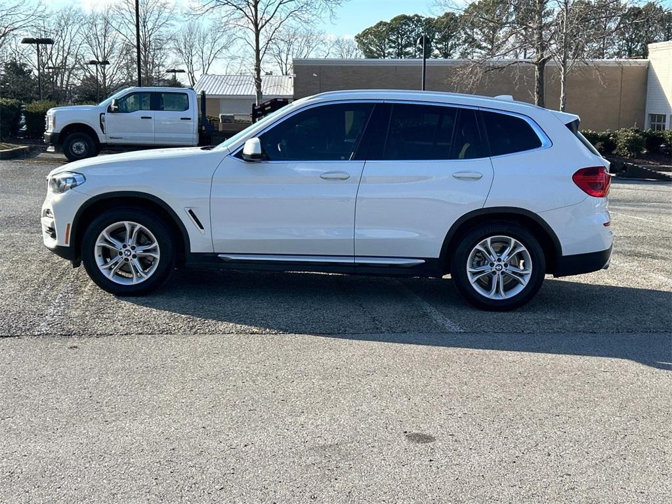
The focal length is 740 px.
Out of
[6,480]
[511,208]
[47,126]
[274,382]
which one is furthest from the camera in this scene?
[47,126]

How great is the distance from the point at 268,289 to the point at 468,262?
6.31 ft

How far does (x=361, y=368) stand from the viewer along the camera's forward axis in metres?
4.96

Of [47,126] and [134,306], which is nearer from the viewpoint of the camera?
[134,306]

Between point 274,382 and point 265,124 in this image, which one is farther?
point 265,124

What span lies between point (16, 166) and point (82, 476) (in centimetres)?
1768

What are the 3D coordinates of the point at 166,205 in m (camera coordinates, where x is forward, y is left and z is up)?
(6.37, 1.46, 0.40)

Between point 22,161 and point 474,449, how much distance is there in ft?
65.3

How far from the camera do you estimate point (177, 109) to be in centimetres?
2072

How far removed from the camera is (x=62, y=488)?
3.32m

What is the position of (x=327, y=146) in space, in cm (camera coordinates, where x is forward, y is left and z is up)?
(645, 8, 93)

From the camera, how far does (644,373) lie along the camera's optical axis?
198 inches

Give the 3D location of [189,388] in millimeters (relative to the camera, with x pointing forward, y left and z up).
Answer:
(4535, 900, -840)

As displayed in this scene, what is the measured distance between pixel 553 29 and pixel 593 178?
66.6ft

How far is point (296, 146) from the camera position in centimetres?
644

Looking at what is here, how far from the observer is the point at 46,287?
680 centimetres

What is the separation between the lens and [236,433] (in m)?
3.92

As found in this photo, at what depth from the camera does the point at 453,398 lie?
449 centimetres

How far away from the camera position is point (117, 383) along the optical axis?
459cm

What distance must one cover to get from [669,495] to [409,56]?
7746 centimetres

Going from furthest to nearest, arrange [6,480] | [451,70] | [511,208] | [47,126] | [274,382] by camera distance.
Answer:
1. [451,70]
2. [47,126]
3. [511,208]
4. [274,382]
5. [6,480]

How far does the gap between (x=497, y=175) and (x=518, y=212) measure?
36 centimetres
